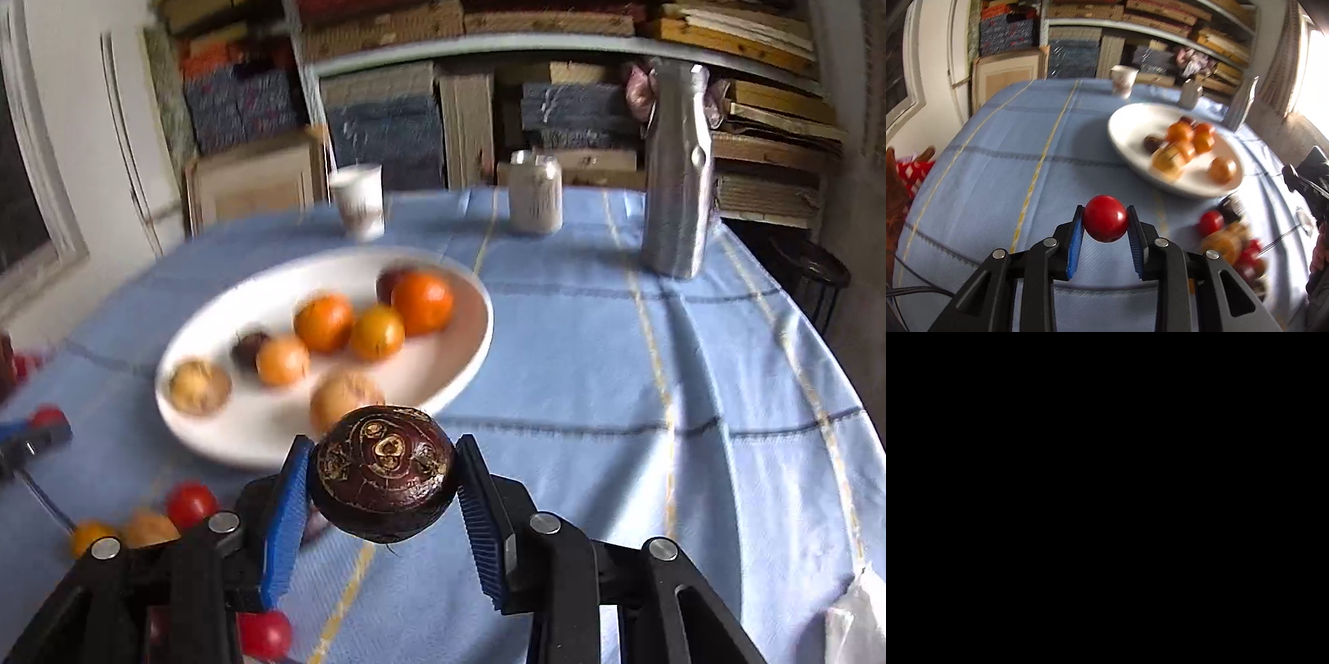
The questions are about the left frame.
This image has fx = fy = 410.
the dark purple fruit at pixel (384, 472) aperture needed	40 mm.
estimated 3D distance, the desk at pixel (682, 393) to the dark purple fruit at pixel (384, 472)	227 mm.
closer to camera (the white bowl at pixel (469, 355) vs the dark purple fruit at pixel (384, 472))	The dark purple fruit.
